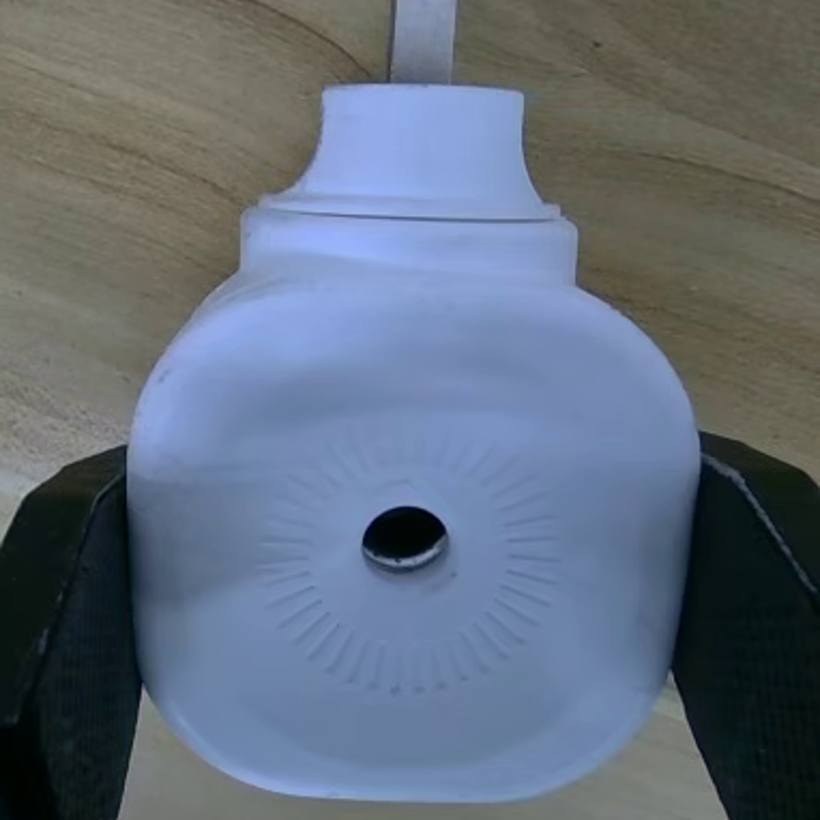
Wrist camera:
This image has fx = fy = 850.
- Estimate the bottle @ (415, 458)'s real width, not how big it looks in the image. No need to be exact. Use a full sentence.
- To fit around the bottle @ (415, 458), the fingers should spread 2 inches.
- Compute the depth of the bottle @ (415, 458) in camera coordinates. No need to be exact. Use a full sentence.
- Looking through the camera, the bottle @ (415, 458) is about 3 inches away.
